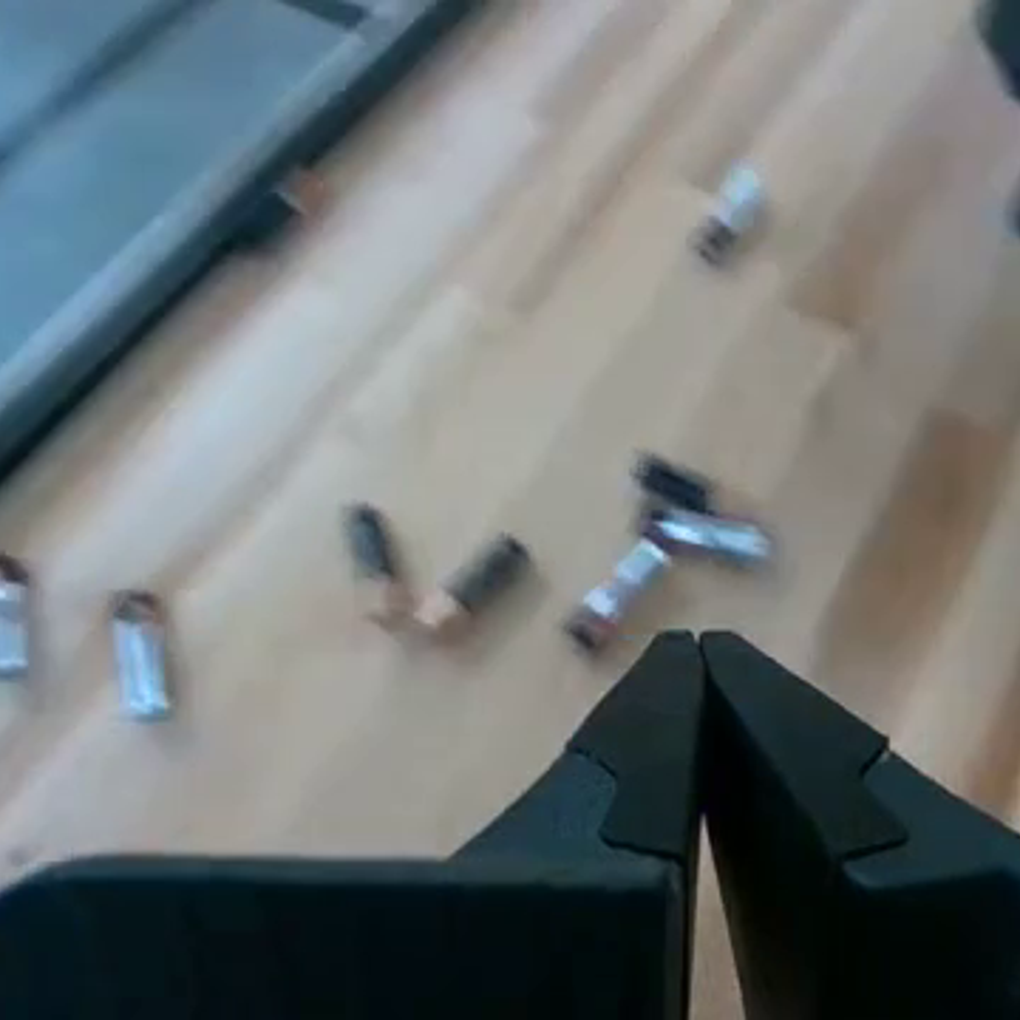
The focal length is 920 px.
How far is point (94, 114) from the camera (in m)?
1.790
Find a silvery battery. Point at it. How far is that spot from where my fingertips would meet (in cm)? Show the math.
Where the fingertips would meet: pixel (708, 678), depth ≈ 11.0 cm
Silvery battery: pixel (726, 539), depth ≈ 36.5 cm
Forward = object depth - fingertip depth = 36.5 - 11.0 = 25.5 cm
Right of the fingertips ≈ 3.1 cm
Down from the fingertips ≈ -1.0 cm
Straight-line distance = √(forward² + right² + down²) = √(25.5² + 3.1² + (-1.0)²) = 25.7 cm
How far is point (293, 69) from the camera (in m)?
1.847
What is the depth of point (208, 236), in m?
0.426
